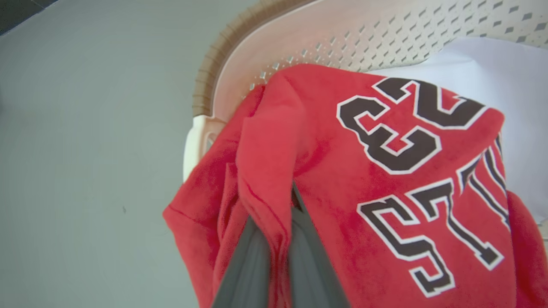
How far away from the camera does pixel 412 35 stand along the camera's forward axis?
0.200m

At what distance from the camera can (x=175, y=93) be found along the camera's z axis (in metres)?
0.311

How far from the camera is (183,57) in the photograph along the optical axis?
0.312m

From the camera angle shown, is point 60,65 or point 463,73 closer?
point 463,73

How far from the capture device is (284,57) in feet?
0.579

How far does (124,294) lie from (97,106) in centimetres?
29.8

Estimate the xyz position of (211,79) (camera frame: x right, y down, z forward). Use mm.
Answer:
(-44, -58, 144)

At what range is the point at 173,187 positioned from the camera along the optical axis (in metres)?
0.305

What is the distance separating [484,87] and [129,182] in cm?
45.7

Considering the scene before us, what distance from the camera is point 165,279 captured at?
11.72 inches

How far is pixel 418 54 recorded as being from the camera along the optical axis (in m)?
0.228

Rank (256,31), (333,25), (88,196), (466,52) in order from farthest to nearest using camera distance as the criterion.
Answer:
1. (88,196)
2. (466,52)
3. (333,25)
4. (256,31)

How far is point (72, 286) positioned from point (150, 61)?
38.4cm

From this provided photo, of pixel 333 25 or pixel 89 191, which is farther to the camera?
pixel 89 191

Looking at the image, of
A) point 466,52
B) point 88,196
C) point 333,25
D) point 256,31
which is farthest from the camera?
point 88,196

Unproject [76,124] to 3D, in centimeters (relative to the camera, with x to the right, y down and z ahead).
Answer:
(-32.3, -6.3, 32.7)

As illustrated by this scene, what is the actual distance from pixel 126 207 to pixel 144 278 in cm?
10.9

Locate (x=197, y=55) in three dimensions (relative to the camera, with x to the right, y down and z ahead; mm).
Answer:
(-116, -161, 309)

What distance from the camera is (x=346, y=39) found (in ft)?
0.607

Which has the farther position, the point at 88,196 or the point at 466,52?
the point at 88,196

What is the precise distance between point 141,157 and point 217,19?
0.239 metres

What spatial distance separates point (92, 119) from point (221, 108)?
303mm

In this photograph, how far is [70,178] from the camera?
0.324 metres
